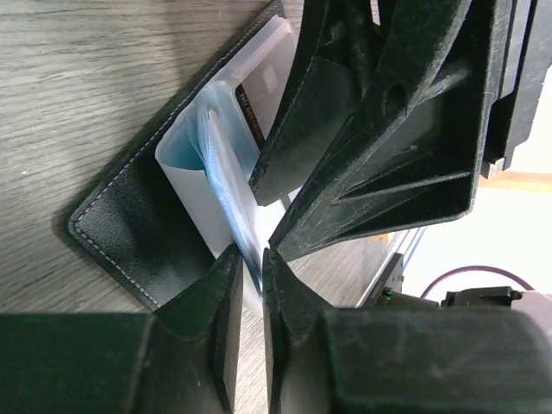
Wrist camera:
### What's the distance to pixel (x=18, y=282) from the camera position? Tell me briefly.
It's 10.4 cm away.

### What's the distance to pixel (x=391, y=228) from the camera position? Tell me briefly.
It's 15.4 cm away.

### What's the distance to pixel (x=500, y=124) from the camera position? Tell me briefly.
It's 13.3 cm away.

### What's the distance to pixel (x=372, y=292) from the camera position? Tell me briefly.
It's 42.3 cm away.

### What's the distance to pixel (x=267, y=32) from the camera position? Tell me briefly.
It's 18.0 cm away.

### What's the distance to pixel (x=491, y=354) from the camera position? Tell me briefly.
It's 3.3 cm away.

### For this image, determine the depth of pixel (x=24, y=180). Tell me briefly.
About 10.3 cm from the camera.

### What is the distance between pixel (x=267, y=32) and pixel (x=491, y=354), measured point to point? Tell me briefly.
~17.8 cm

